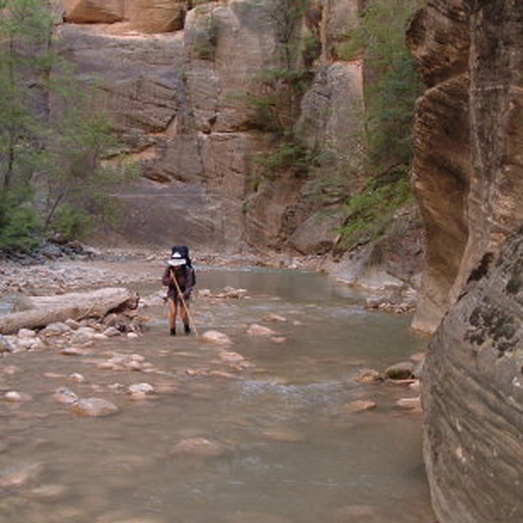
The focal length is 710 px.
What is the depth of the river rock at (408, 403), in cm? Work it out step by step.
Edge pixels: (395, 404), (420, 402)
Actual size ≈ 21.9 cm
Apparent size = √((420 - 395)² + (404 - 402)²) = 25 px
Depth = focal length · actual size / apparent size = 710 · 21.9 / 25 = 622.0 cm
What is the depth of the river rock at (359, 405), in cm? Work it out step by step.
Edge pixels: (345, 407), (377, 404)
Actual size ≈ 27.2 cm
Apparent size = √((377 - 345)² + (407 - 404)²) = 32 px
Depth = focal length · actual size / apparent size = 710 · 27.2 / 32 = 603.5 cm
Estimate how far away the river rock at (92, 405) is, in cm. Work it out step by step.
Edge pixels: (71, 407), (118, 407)
Actual size ≈ 37.9 cm
Apparent size = 118 - 71 = 47 px
Depth = focal length · actual size / apparent size = 710 · 37.9 / 47 = 572.5 cm
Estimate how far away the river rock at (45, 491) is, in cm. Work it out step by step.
Edge pixels: (27, 494), (68, 491)
Actual size ≈ 23.4 cm
Apparent size = √((68 - 27)² + (494 - 491)²) = 41 px
Depth = focal length · actual size / apparent size = 710 · 23.4 / 41 = 405.2 cm
